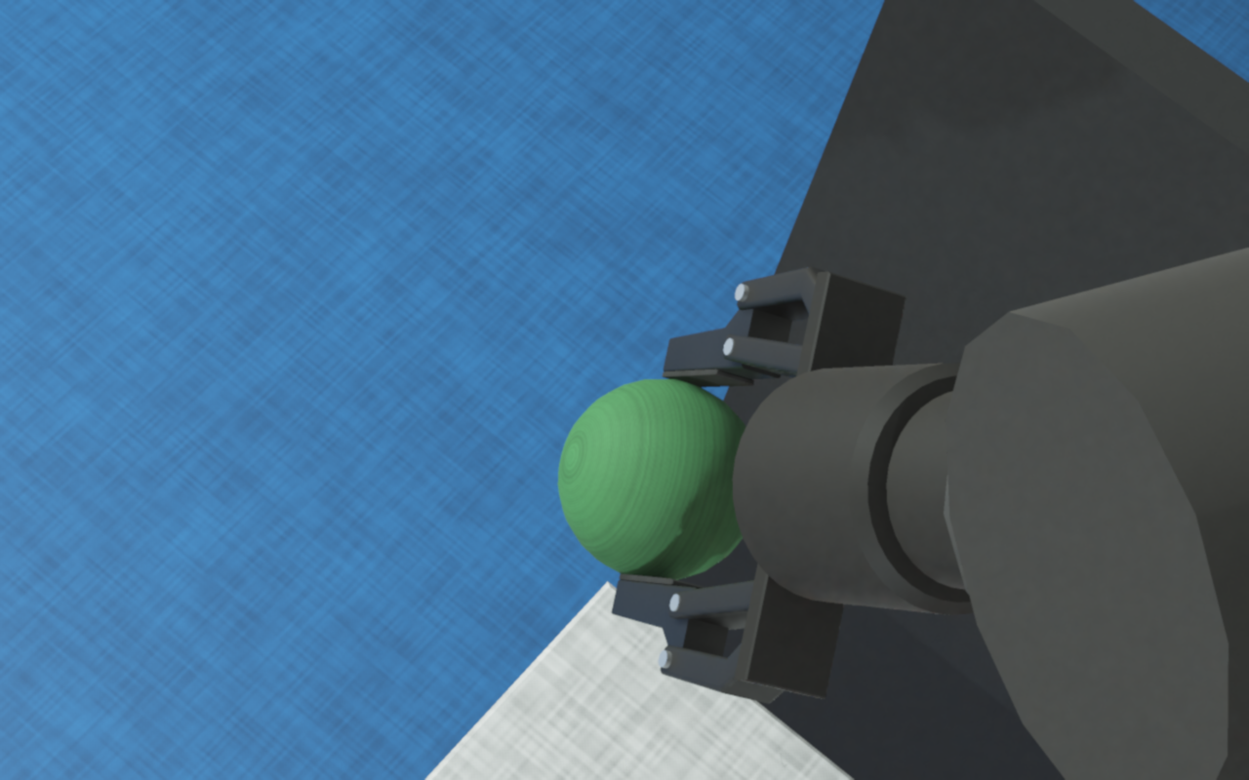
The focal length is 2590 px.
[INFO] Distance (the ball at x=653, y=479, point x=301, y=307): 104 cm
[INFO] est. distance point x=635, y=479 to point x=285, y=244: 107 cm
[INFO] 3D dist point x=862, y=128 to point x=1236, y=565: 36 cm
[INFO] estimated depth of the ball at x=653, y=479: 70 cm
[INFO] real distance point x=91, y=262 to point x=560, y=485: 105 cm
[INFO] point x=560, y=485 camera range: 72 cm
